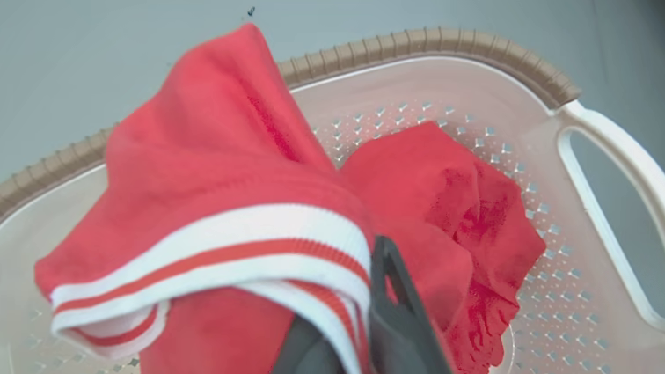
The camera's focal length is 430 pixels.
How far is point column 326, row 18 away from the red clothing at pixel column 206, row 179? 0.306 metres
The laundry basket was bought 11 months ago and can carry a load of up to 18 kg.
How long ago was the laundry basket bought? 11 months ago
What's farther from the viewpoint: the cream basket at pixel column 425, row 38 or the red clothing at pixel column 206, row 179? the cream basket
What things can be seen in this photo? Red fabric items, a basket and a dark gripper
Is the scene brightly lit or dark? The scene is brightly lit.
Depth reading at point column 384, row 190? 0.242 metres
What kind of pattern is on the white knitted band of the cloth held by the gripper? Stripes
